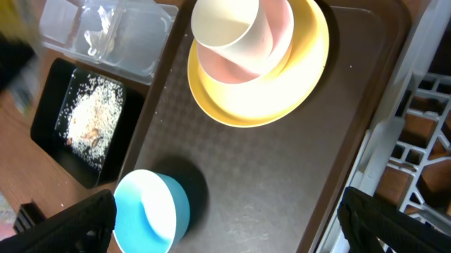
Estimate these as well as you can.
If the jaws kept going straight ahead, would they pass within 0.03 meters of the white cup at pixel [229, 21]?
nope
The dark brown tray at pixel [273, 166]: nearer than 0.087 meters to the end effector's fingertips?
nope
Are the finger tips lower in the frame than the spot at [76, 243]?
nope
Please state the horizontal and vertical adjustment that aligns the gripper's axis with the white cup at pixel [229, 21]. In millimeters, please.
right 5, then up 72
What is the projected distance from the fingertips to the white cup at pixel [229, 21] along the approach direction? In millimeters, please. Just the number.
181
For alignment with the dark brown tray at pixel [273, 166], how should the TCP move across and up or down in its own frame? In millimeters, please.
right 58, then down 85
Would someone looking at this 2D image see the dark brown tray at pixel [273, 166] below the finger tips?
nope
